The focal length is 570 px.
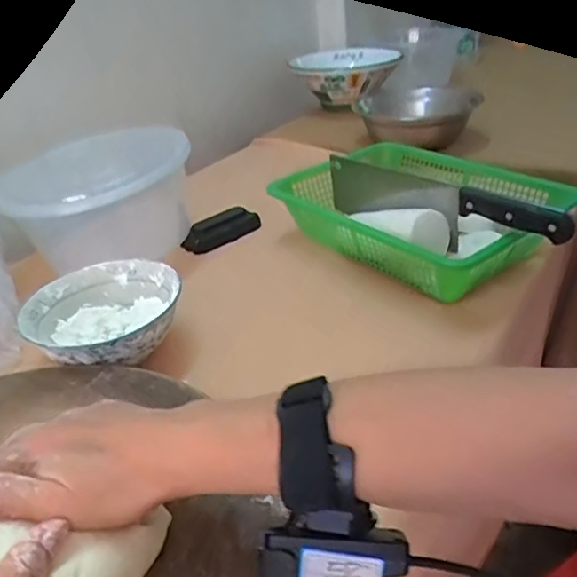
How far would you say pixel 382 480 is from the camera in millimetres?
252

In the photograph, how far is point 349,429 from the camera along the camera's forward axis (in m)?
0.259

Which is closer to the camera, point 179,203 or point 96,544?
point 96,544

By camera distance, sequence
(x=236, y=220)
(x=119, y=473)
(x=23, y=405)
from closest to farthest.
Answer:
(x=119, y=473) < (x=23, y=405) < (x=236, y=220)

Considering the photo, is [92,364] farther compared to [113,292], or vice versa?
[113,292]

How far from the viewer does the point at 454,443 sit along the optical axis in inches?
9.12

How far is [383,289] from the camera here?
1.972 ft

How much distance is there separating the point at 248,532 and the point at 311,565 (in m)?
0.067

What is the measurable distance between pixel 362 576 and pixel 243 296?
1.302 feet

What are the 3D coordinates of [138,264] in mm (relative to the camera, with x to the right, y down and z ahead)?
(-155, -24, 589)

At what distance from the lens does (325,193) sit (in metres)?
0.728

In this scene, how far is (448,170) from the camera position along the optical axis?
756mm

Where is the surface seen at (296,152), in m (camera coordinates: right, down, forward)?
(0.012, -0.209, 0.872)

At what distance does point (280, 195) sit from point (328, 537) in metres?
0.475

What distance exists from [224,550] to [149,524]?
47 mm

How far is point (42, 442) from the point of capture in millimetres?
306

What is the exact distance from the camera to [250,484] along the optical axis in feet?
0.899

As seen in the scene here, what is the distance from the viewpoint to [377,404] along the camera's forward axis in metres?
0.259

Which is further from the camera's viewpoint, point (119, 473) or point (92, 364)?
point (92, 364)

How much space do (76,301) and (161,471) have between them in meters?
0.350

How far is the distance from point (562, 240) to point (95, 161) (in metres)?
0.533

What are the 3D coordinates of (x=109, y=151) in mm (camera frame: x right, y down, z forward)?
(-225, -173, 718)

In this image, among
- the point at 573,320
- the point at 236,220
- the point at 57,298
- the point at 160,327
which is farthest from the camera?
the point at 573,320
